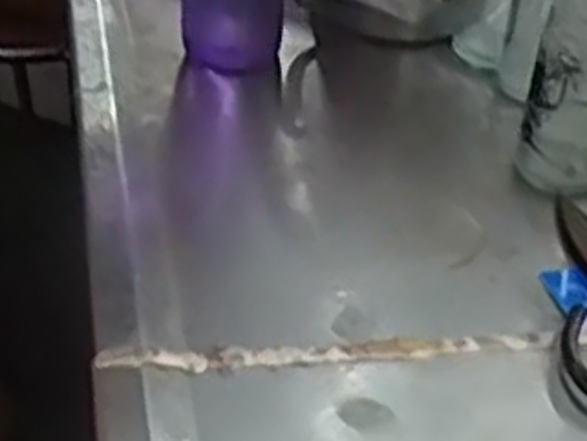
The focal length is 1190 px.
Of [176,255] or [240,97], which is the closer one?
[176,255]

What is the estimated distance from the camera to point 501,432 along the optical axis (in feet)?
1.849

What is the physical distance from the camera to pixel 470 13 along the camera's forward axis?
0.906m

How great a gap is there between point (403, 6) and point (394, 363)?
30.4 centimetres

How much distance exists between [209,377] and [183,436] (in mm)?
43

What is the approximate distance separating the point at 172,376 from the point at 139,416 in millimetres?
33

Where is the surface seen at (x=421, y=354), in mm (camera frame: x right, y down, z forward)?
(65, 67, 597)

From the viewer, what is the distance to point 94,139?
0.744 metres

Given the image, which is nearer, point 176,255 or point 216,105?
point 176,255

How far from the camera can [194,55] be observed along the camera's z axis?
32.86 inches

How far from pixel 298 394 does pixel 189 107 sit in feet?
1.007

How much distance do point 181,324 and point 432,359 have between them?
0.128 meters

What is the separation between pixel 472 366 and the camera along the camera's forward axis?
596mm

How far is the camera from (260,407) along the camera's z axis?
0.556 meters

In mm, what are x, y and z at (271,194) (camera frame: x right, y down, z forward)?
(-14, -16, 738)

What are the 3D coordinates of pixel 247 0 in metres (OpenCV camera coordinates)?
(-0.031, -0.146, 0.806)

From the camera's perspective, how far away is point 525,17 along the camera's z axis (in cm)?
83.4

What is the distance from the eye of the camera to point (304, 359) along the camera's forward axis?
0.577 meters

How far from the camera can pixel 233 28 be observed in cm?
81.7

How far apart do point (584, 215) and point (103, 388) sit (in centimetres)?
34.1
